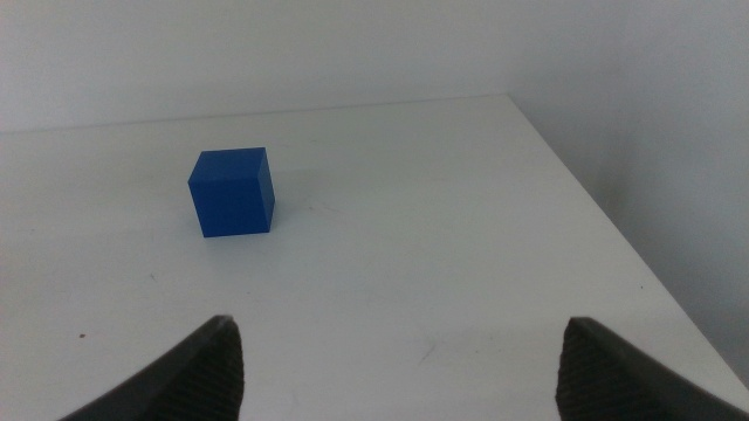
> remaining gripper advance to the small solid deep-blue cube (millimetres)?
~269 millimetres
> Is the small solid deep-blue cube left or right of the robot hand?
left
